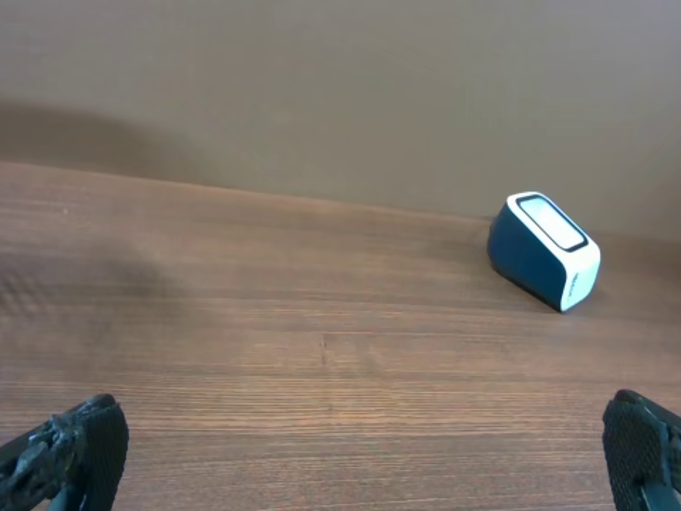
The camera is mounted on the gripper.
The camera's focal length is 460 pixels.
the spot at pixel <443, 254> depth estimate	55.6cm
the spot at pixel <283, 399> to the spot at pixel <101, 439> depth separation	23.4cm
the spot at pixel <111, 324> depth (from camera)	35.6cm
the spot at pixel <136, 33> camera depth	50.8cm
the spot at pixel <596, 213> depth (from camera)	70.0cm
